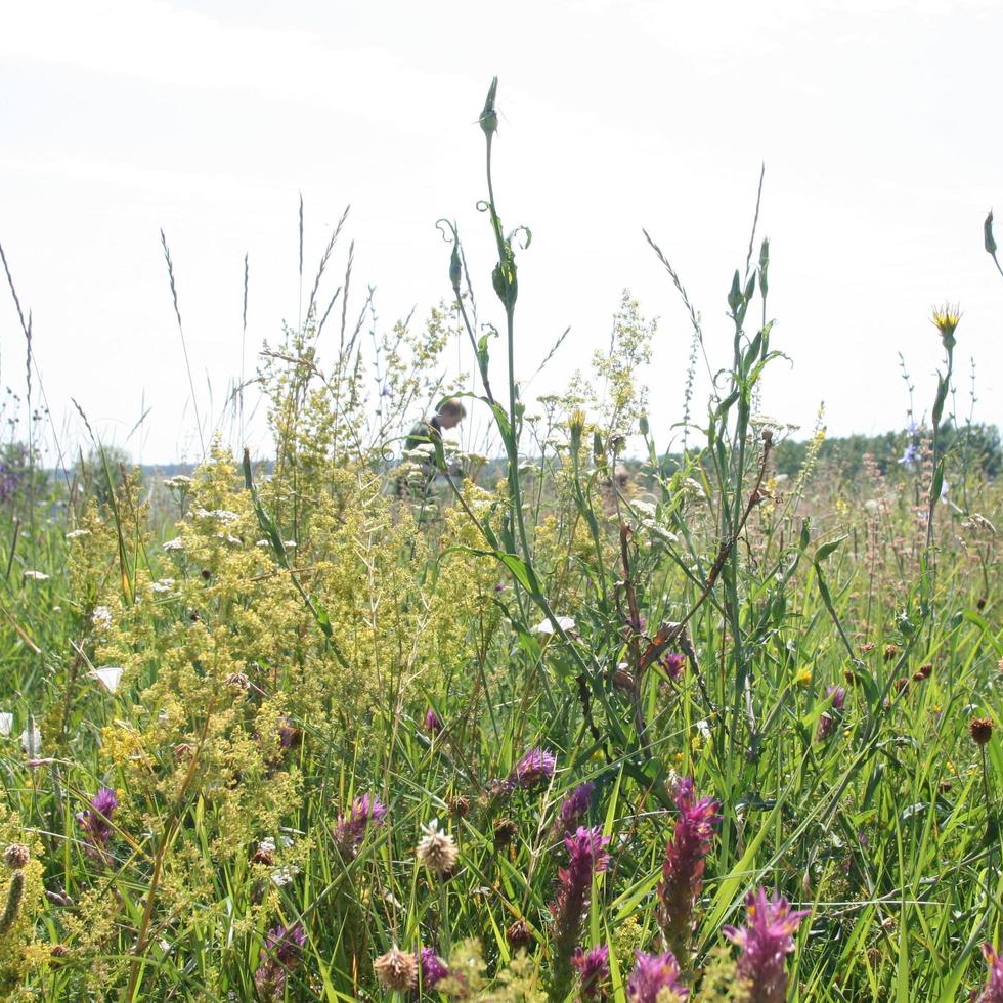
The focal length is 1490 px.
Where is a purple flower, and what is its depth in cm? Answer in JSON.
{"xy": [685, 867], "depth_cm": 51.6}
